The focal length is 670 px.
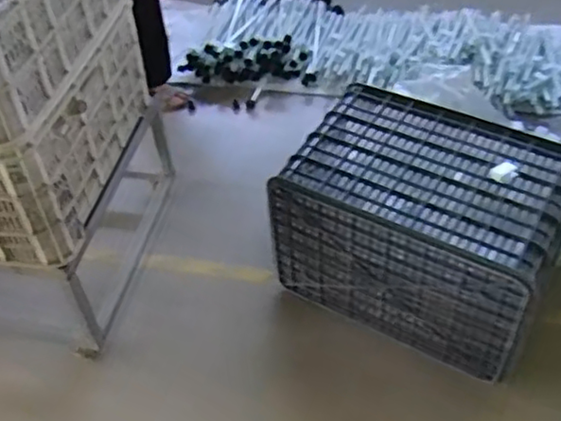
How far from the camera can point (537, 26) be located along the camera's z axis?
2.588 metres

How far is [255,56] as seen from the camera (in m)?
2.422

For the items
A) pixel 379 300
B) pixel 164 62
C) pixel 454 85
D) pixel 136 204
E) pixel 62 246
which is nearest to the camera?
pixel 62 246

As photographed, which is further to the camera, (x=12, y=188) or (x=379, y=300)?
(x=379, y=300)

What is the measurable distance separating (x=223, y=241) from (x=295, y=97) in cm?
69.1

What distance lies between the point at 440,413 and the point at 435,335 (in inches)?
9.26

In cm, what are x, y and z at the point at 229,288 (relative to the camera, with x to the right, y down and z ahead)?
(-14.2, 21.5, 185.2)

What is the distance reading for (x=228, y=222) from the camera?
2.036m

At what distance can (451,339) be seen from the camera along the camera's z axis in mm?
1547

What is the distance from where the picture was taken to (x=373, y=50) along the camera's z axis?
2.427 meters

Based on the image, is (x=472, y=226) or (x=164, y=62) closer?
(x=472, y=226)

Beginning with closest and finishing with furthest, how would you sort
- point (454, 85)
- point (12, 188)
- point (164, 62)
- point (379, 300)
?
1. point (12, 188)
2. point (379, 300)
3. point (454, 85)
4. point (164, 62)

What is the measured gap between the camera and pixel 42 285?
189.7 centimetres

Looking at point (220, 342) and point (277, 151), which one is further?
point (277, 151)

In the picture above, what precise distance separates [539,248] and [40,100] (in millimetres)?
999

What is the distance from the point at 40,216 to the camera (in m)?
1.282

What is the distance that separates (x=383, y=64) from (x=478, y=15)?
1.671 feet

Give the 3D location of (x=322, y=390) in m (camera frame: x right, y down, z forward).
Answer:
(0.112, 0.483, 1.803)

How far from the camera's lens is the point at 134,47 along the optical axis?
1.600m

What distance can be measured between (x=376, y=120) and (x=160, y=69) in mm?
1091

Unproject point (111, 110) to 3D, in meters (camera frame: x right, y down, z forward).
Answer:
(-0.387, -0.229, 1.513)

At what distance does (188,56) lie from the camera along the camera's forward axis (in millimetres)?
2402

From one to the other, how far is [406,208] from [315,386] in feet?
2.034
